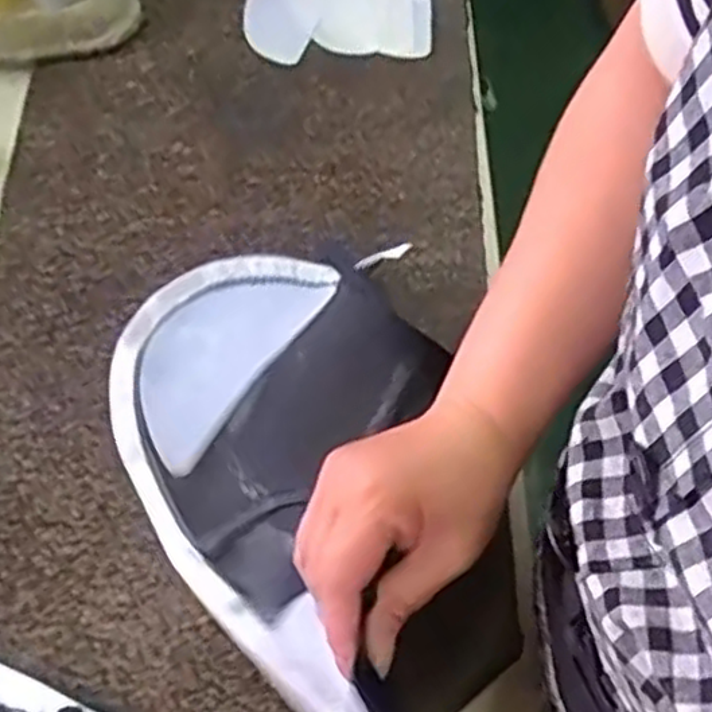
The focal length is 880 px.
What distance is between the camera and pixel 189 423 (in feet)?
1.772

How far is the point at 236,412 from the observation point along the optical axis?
0.543m

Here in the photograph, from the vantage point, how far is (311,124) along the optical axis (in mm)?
671

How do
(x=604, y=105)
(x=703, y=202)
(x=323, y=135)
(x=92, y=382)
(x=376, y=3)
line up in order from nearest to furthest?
(x=703, y=202) → (x=604, y=105) → (x=92, y=382) → (x=323, y=135) → (x=376, y=3)

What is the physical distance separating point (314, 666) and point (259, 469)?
0.116 m

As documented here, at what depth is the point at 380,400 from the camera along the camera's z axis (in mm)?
498

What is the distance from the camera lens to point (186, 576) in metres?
0.490

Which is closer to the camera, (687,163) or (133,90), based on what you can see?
(687,163)

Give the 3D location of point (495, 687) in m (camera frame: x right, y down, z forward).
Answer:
(0.076, 0.179, 0.462)

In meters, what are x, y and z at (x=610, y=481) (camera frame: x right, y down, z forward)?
(0.090, 0.044, 0.303)

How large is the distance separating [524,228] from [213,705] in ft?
0.958

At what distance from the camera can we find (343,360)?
1.734ft

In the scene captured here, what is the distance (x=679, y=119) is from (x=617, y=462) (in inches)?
4.66

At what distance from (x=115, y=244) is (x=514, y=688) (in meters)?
0.395

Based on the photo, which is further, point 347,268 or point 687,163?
point 347,268

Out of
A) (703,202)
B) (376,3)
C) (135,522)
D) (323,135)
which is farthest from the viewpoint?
(376,3)

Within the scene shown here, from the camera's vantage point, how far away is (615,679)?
0.310 meters

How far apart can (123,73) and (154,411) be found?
0.308 m

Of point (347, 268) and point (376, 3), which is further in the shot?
point (376, 3)

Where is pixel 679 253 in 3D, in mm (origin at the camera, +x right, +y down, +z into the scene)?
(89, -28, 239)

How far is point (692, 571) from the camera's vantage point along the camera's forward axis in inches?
9.05

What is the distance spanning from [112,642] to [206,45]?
0.478m

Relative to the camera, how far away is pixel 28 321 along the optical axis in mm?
595
